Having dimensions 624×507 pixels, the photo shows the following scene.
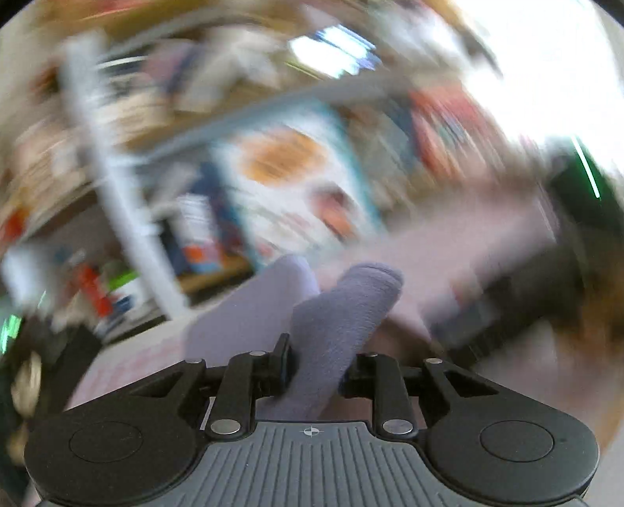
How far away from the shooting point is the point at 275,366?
0.097 m

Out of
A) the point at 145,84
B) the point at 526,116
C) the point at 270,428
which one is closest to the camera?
the point at 270,428

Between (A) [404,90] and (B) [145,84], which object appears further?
(A) [404,90]

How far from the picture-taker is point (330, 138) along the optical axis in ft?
1.735

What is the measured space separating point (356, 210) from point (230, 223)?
234 millimetres

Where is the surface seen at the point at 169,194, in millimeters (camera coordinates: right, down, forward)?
(-258, -110, 481)

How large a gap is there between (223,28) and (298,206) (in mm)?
415

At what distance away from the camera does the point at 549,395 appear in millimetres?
127

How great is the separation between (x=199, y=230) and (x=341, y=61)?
423 millimetres

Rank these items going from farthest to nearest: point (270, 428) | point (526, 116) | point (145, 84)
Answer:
point (526, 116), point (145, 84), point (270, 428)

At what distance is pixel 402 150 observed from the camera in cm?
62.4

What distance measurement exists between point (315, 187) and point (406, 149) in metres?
0.266

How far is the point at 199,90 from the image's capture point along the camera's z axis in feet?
1.320

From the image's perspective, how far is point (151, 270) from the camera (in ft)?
1.519

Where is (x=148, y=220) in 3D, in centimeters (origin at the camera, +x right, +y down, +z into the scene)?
(-29.5, -6.2, 47.1)

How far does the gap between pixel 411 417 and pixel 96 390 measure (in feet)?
1.574

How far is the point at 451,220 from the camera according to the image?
0.468 metres

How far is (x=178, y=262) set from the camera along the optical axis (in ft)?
1.730

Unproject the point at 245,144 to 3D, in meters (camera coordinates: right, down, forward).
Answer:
(-0.123, -0.202, 0.506)

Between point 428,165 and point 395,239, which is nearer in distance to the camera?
point 395,239

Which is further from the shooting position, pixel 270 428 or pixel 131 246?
pixel 131 246

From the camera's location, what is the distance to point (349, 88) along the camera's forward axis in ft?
1.936

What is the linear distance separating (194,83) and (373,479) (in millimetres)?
552
